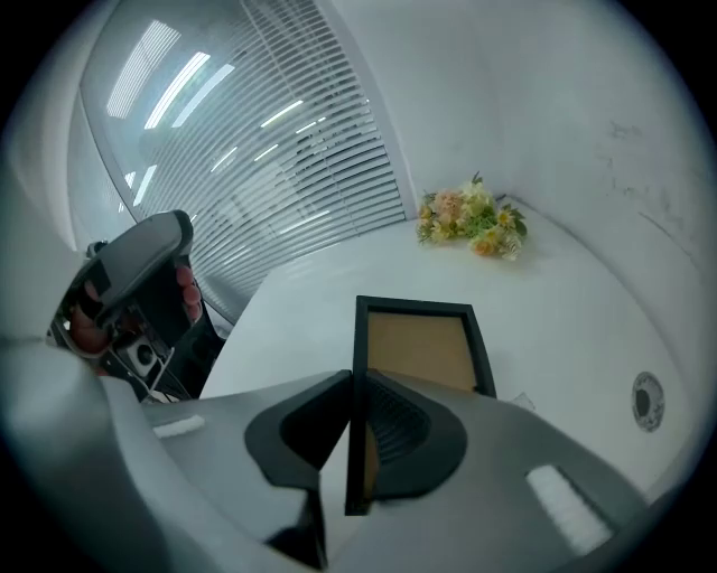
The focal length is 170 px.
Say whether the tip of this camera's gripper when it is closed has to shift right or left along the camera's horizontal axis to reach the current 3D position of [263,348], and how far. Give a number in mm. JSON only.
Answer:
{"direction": "left", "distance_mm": 186}

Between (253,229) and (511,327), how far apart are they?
2.377ft

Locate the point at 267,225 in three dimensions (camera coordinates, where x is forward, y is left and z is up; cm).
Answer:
(53.0, 31.6, 20.7)

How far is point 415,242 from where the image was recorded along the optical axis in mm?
372

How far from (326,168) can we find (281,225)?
0.796 feet

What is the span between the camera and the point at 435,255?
0.311 meters

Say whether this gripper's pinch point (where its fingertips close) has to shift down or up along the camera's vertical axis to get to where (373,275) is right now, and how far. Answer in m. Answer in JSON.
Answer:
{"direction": "up", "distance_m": 0.071}

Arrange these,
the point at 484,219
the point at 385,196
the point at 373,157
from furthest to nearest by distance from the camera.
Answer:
the point at 385,196, the point at 373,157, the point at 484,219

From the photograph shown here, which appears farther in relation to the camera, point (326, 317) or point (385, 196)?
point (385, 196)

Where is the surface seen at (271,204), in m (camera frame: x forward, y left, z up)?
(0.480, 0.278, 0.260)

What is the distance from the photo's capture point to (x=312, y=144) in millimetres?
367

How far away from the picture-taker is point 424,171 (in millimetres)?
397

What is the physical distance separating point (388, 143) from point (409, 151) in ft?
0.197

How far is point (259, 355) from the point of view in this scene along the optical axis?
0.299 meters

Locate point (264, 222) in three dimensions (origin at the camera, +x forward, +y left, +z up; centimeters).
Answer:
(52.1, 32.1, 21.7)

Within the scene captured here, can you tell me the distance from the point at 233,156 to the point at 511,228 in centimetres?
71.2

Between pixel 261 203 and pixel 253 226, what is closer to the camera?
pixel 261 203

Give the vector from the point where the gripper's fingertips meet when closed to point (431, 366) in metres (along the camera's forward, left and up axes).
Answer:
(0.007, -0.062, -0.008)

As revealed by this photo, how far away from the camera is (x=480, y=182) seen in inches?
9.96

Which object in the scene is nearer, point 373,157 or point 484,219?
point 484,219

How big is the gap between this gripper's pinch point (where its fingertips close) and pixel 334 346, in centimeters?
15.4

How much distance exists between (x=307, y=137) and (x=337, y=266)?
0.362 meters

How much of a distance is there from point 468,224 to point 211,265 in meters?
0.991

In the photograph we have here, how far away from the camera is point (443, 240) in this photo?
1.094 ft

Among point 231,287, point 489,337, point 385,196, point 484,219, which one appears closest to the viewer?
point 489,337

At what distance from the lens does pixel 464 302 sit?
0.214 metres

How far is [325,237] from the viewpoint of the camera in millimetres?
554
